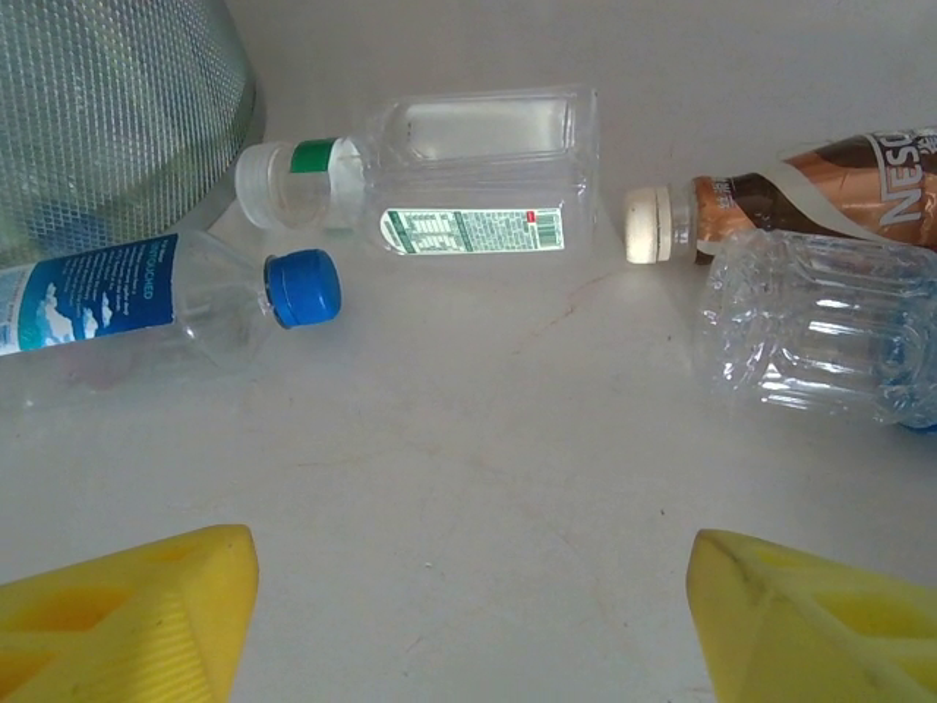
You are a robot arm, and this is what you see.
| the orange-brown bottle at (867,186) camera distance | 20.6 centimeters. |
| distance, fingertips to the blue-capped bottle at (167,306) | 17.2 centimeters. |
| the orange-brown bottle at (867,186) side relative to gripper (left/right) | Right. |
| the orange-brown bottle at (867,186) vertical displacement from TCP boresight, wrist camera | Up by 3.3 centimeters. |
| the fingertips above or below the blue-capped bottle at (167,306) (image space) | Below. |
